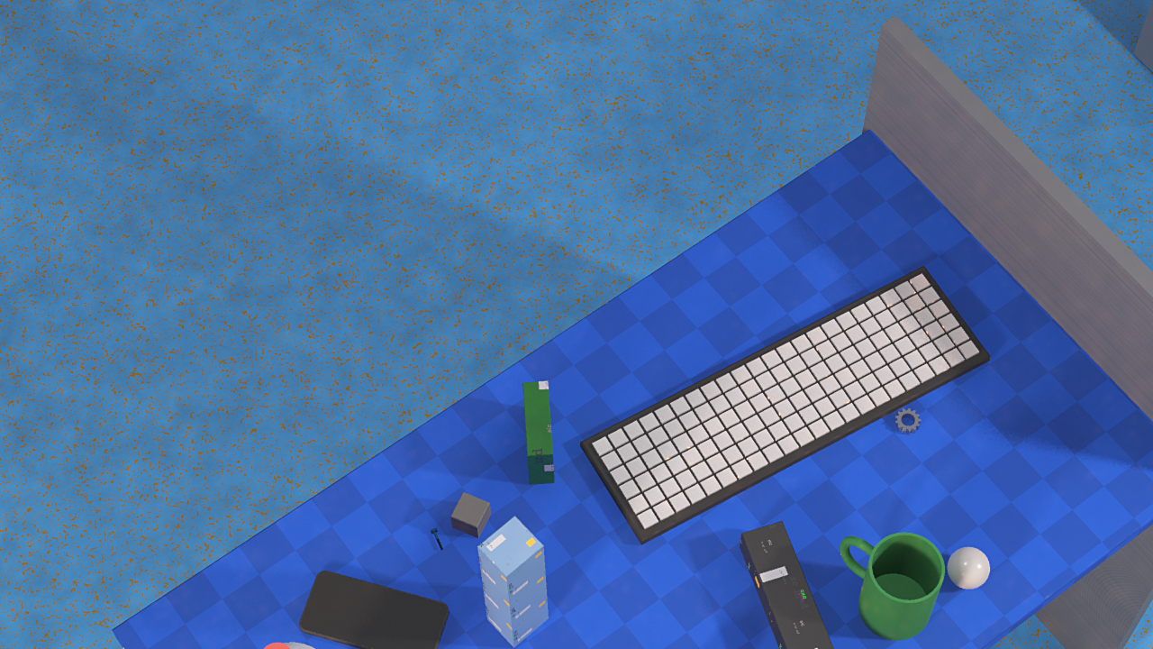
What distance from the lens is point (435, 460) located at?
2.352 metres

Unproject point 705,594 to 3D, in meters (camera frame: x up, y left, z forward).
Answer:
(-0.277, -0.133, 2.276)

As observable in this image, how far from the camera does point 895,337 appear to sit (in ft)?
7.858

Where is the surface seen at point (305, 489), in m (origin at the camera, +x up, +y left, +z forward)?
(-0.224, 0.369, 3.029)

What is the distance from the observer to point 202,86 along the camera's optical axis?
334.4 centimetres

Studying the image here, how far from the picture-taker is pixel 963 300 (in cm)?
243.5

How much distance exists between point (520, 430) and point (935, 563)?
18.31 inches

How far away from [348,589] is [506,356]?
887 mm

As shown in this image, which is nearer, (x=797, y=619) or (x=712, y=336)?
(x=797, y=619)

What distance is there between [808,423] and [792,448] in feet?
0.116

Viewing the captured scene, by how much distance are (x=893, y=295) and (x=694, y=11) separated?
1.089m

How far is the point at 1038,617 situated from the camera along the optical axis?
2925 millimetres

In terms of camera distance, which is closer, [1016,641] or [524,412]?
[524,412]

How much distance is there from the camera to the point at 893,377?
7.784ft

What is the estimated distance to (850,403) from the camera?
7.749 ft

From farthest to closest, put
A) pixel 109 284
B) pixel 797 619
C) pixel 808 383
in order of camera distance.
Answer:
pixel 109 284 → pixel 808 383 → pixel 797 619

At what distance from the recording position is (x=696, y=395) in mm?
2365
